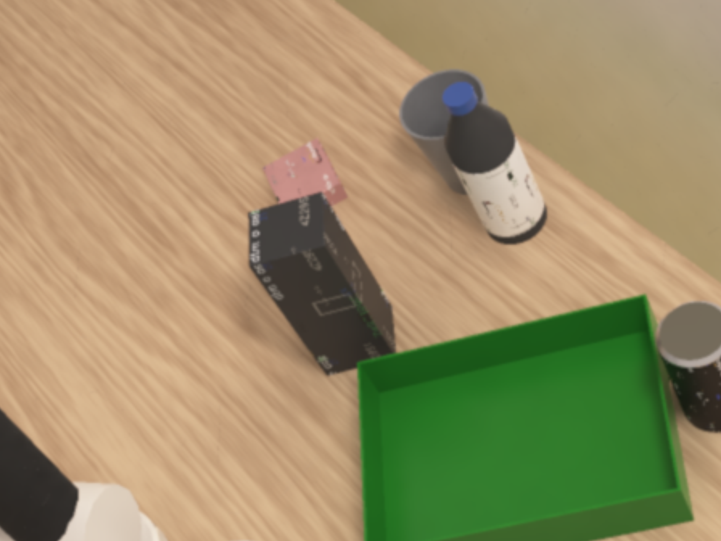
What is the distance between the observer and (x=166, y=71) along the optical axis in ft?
6.458

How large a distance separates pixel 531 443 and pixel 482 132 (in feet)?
0.965

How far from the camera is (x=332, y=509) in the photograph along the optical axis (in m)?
1.521

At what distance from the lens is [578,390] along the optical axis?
149.6cm

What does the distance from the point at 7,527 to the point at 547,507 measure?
18.83 inches

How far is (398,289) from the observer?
5.397 ft

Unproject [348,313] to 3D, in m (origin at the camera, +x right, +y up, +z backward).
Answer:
(-0.011, -0.041, -1.530)

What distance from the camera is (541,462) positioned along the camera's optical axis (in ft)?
4.808

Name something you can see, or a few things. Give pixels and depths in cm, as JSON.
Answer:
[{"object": "box", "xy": [304, 174], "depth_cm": 174.7}, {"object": "bin", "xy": [519, 441], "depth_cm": 148.7}, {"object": "can", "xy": [705, 366], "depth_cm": 133.1}, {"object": "bottle", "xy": [493, 168], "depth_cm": 153.0}]

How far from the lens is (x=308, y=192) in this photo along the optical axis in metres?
1.730

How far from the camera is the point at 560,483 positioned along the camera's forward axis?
1.446 metres

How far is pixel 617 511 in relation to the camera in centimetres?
136.4

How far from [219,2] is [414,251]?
1.712 feet

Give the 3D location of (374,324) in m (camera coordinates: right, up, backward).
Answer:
(0.013, -0.052, -1.547)
